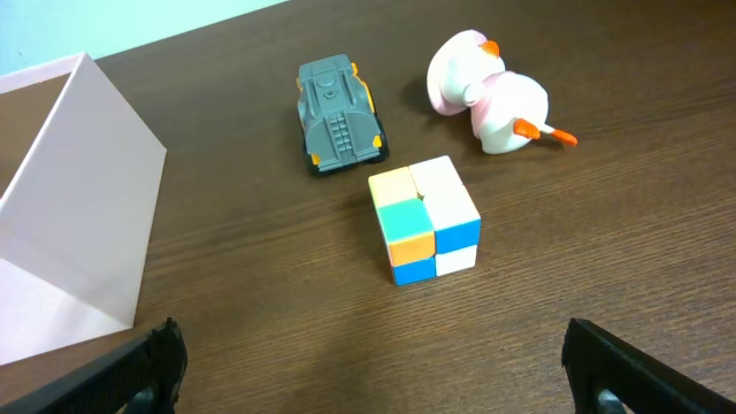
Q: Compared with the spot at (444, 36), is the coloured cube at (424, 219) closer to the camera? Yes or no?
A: Yes
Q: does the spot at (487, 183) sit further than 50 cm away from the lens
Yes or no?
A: No
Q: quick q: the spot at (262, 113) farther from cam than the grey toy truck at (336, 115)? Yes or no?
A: Yes
